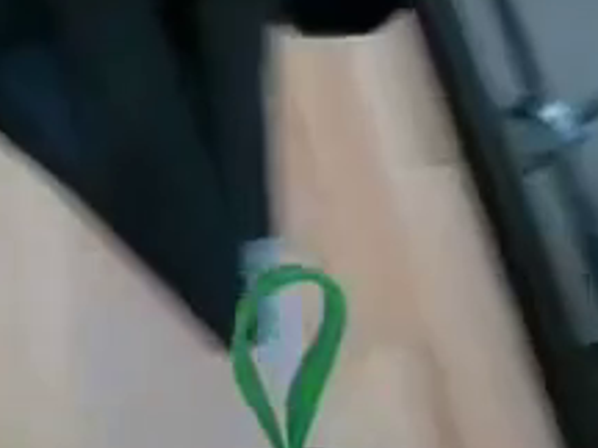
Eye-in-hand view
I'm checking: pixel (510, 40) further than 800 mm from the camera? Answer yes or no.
Yes
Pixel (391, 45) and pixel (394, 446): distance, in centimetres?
Roughly 24 cm
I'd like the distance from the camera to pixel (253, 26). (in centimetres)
Roughly 16 cm
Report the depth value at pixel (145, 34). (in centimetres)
Roughly 15 cm
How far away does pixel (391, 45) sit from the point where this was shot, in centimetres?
Roughly 53 cm
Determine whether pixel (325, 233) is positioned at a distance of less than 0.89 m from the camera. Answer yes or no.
Yes
